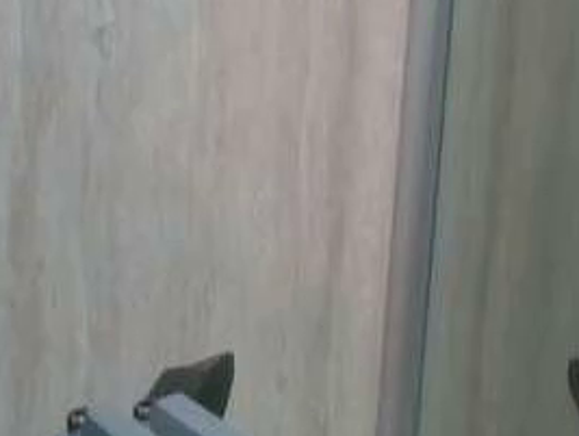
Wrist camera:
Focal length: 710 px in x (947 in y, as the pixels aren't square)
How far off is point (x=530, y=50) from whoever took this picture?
roughly 27.1 inches
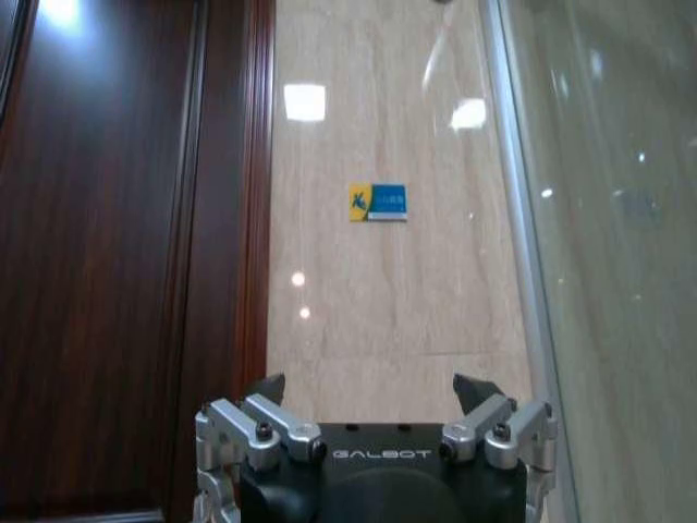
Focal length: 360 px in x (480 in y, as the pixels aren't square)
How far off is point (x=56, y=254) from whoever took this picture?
roughly 29.1 inches
